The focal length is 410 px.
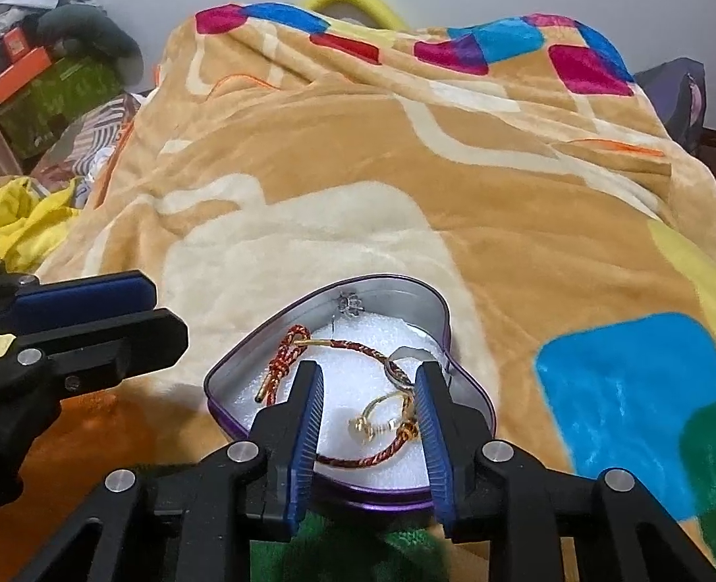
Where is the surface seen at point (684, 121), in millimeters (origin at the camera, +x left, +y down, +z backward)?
(-970, -491, -836)

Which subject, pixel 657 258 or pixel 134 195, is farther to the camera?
pixel 134 195

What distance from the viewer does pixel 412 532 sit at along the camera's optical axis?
0.399ft

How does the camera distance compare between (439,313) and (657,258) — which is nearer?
(439,313)

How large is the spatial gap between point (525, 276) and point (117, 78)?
1895 mm

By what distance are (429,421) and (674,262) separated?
192mm

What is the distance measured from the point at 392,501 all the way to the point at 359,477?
1.3 cm

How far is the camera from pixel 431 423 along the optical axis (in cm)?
9.4

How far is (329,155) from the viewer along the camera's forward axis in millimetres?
265

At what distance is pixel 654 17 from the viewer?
82.8 cm

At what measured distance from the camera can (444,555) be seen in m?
0.114

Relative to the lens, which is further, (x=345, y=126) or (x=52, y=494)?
(x=345, y=126)

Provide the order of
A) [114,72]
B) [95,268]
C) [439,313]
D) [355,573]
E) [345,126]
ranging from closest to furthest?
[355,573], [439,313], [95,268], [345,126], [114,72]

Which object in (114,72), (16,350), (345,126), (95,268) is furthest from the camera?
(114,72)

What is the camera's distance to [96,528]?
5.4cm

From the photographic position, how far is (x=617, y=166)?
0.308 m

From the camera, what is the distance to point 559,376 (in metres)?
0.158

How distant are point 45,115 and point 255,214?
1508 millimetres

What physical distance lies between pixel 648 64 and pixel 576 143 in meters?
1.194

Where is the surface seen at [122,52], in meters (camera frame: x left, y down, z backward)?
(0.993, -0.982, -1.275)

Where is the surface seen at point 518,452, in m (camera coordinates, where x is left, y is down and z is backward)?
(-0.034, 0.035, -0.078)

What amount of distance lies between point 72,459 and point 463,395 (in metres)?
0.176

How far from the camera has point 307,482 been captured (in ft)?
0.267
